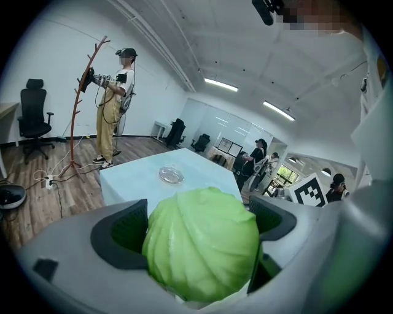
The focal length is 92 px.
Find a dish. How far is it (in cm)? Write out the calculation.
Position in the image: (172, 175)
Endpoints: (159, 168), (181, 181)
Size in pixels = √((181 - 159)² + (181 - 168)²) = 26 px
Physical size ≈ 15.7 cm
Distance = focal length · physical size / size in pixels = 92 · 15.7 / 26 = 55.6 cm
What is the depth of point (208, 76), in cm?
323.8
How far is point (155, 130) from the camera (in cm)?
368.9
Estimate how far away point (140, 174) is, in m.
0.450
